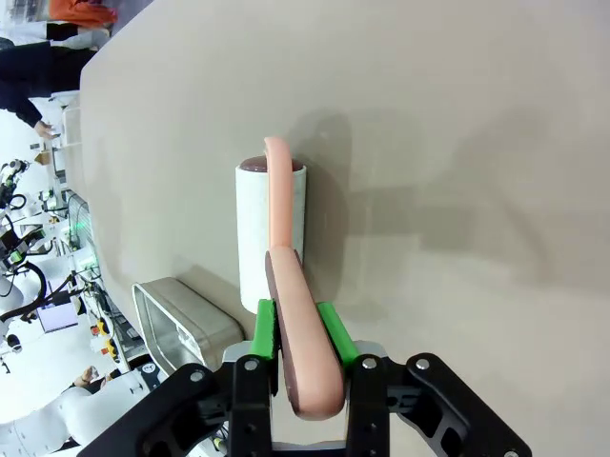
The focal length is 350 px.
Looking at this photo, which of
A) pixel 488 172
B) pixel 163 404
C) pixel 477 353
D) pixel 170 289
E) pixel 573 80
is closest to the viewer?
pixel 163 404

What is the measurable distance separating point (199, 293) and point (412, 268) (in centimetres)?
28.0

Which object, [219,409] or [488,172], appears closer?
[219,409]

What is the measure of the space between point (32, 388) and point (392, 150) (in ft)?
13.177

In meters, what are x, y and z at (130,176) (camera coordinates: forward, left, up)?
(0.483, 0.272, 0.090)

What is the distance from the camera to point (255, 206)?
0.652 feet

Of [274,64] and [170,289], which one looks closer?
[274,64]

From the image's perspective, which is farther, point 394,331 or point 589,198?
point 394,331

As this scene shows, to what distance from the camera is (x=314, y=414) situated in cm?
10.0

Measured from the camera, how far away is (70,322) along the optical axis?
237.8 cm

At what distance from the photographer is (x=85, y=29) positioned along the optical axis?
297.0 cm

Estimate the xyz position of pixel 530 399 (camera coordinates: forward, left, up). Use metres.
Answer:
(0.154, -0.130, -0.095)

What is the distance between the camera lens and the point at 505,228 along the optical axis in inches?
5.96

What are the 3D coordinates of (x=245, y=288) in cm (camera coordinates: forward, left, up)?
(22.1, 3.9, -3.5)

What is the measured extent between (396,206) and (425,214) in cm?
1.8

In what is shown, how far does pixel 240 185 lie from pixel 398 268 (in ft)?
0.350

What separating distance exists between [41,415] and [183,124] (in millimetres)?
794

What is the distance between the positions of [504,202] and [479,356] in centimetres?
9.0

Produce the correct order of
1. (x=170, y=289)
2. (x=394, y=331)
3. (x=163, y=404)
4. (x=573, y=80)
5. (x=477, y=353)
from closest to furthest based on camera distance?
(x=163, y=404)
(x=573, y=80)
(x=477, y=353)
(x=394, y=331)
(x=170, y=289)

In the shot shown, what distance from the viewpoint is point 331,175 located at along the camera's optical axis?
0.220 m

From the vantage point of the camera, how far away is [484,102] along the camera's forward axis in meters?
0.143

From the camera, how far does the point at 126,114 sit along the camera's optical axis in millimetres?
451

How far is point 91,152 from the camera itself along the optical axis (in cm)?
64.7
